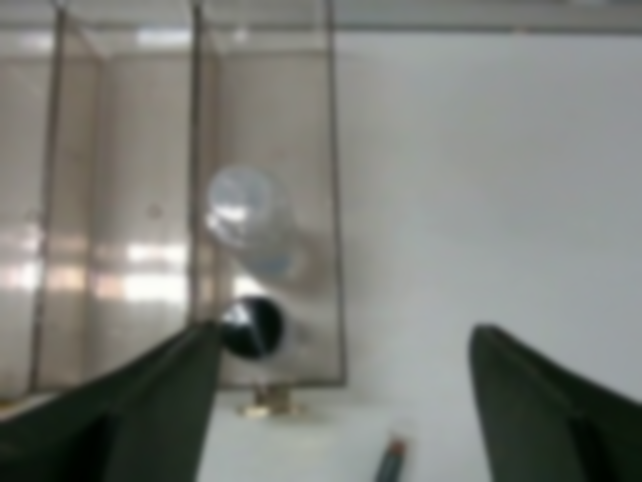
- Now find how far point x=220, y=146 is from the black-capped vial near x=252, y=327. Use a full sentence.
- As the crow flies, the black-capped vial near x=252, y=327 to point x=220, y=146 is 161 millimeters.
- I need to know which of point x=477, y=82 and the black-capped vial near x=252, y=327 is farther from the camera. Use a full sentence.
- Checking point x=477, y=82 against the black-capped vial near x=252, y=327, the farther from the camera turns out to be point x=477, y=82.
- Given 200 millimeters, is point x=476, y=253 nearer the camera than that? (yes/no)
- no
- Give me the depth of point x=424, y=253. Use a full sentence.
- In camera coordinates, point x=424, y=253 has a depth of 360 millimeters.
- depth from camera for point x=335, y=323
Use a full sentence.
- The camera's distance to point x=335, y=323 comes out to 352 millimeters.
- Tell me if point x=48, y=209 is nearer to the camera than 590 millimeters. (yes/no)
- yes
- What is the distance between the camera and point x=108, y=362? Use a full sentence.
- In camera coordinates, point x=108, y=362 has a depth of 351 millimeters.
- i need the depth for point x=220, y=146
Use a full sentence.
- Point x=220, y=146 sits 381 millimeters from the camera.
